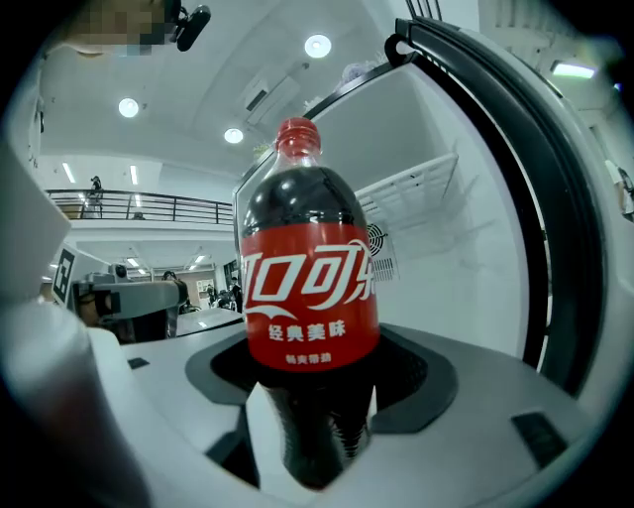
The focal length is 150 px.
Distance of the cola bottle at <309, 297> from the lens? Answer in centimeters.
~5.6cm

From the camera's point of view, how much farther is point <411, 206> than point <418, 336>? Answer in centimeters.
~18.3cm

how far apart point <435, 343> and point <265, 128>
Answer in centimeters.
~515.0cm

